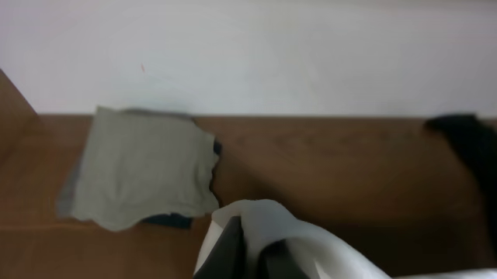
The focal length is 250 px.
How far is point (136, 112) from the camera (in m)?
0.714
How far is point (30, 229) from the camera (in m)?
0.535
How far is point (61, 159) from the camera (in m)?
0.653
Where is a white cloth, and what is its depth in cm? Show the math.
Position in the image: (149, 161)
Opposite edges: (81, 166), (209, 182)
Size in pixels = √((209 − 81)² + (182 − 166)²) = 129 px
Real size ≈ 27.2 cm
Distance = focal length × real size ÷ size in pixels = 250 × 27.2 ÷ 129 = 52.7 cm
